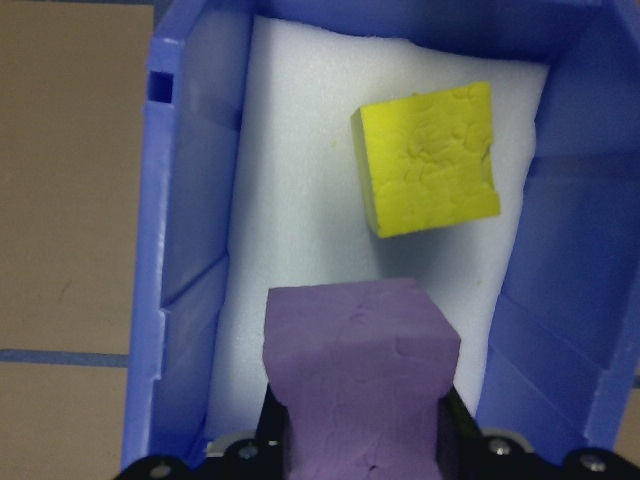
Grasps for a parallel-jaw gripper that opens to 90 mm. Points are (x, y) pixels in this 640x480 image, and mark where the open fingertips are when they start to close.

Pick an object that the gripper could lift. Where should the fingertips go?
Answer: [[341, 176], [492, 148]]

